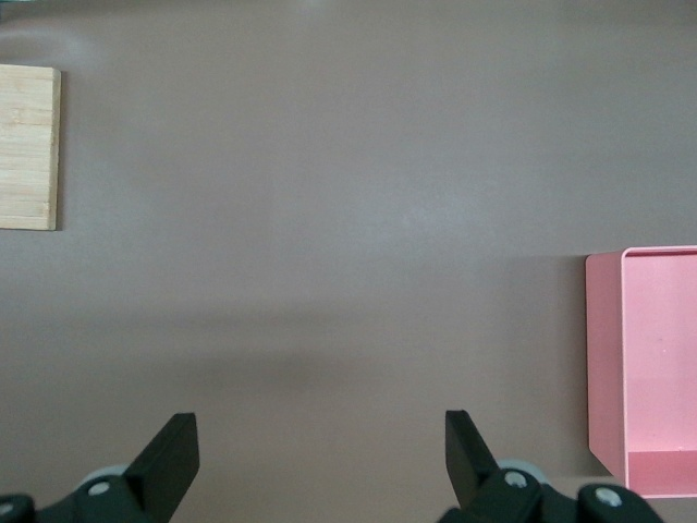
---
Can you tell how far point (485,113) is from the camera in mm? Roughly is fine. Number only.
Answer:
628
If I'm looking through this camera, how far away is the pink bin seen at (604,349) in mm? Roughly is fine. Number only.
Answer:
580
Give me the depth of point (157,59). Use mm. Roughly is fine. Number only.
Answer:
631
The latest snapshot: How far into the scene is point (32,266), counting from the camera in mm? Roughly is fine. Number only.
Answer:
640
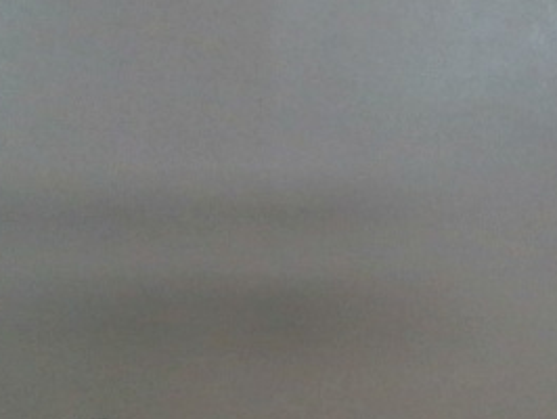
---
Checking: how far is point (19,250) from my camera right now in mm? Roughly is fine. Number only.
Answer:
677
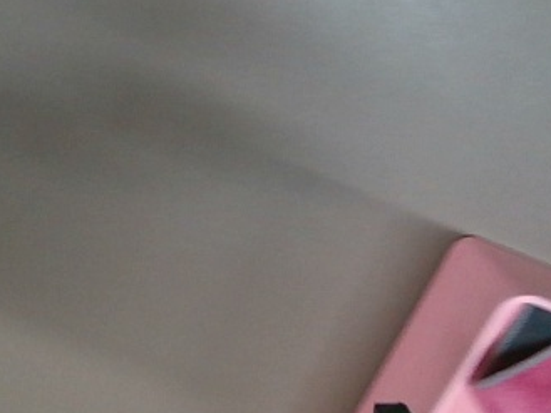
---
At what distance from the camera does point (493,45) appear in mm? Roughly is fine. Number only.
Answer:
394
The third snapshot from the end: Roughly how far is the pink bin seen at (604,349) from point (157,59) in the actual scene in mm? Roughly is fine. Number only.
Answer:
775
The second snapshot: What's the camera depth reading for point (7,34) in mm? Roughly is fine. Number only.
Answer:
654
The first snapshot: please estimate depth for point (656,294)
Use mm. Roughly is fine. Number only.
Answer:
629
